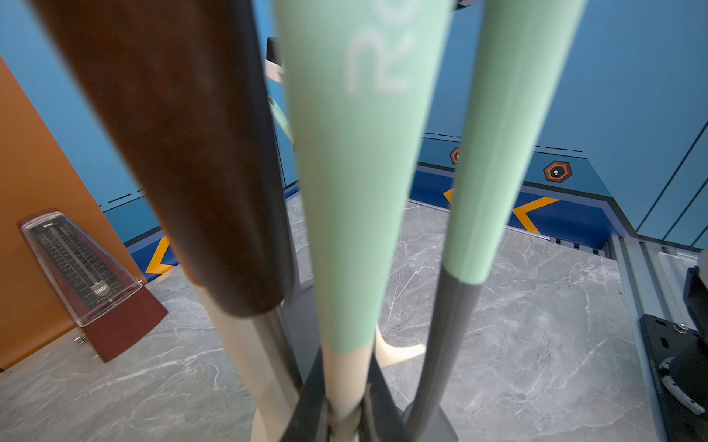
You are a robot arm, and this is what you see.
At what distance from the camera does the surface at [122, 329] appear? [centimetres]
roughly 36.6 centimetres
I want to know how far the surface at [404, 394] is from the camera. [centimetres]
roughly 30.4 centimetres
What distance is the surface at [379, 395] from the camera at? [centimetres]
roughly 7.1 centimetres
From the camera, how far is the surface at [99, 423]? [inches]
roughly 11.7 inches
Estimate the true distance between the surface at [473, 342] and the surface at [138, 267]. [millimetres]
roughly 616 millimetres
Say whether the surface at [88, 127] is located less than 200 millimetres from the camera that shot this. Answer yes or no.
no
